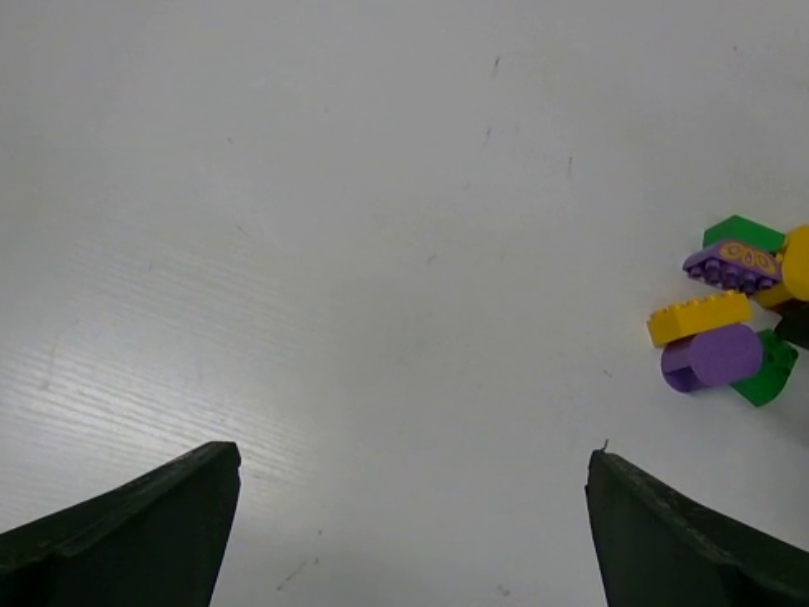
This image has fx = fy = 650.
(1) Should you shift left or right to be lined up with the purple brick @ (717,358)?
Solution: Right
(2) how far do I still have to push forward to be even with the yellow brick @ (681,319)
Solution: 22.8 cm
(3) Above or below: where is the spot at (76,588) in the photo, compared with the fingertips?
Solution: Below
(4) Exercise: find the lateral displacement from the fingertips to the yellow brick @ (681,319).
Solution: Right by 16.9 cm
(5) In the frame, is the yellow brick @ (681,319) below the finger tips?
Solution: No
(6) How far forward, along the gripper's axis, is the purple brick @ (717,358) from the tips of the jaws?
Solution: 21.0 cm
